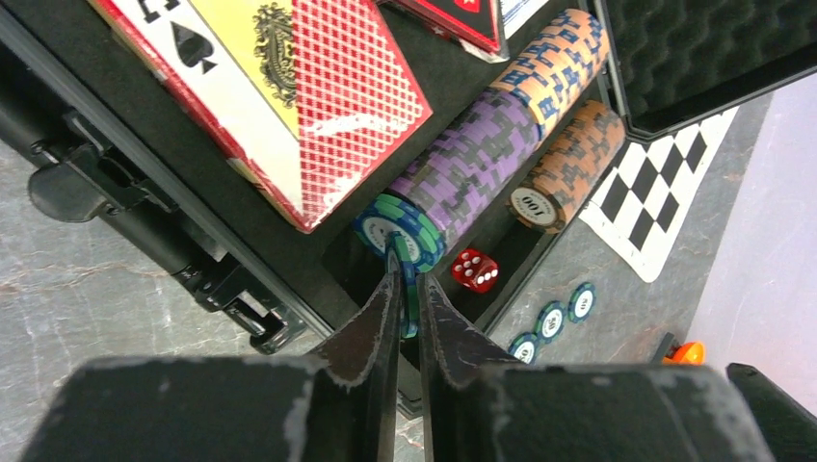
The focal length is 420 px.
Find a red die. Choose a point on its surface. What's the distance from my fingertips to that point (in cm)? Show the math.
Where the fingertips would meet: pixel (409, 284), depth ≈ 14.9 cm
Red die: pixel (475, 269), depth ≈ 21.6 cm
Forward = object depth − fingertip depth = 21.6 − 14.9 = 6.7 cm
Right of the fingertips ≈ 3.3 cm
Down from the fingertips ≈ 0.1 cm
Straight-line distance = √(forward² + right² + down²) = √(6.7² + 3.3² + 0.1²) = 7.5 cm
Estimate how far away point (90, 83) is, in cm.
9.9
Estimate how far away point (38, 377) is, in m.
0.162
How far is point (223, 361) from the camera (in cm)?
3.4
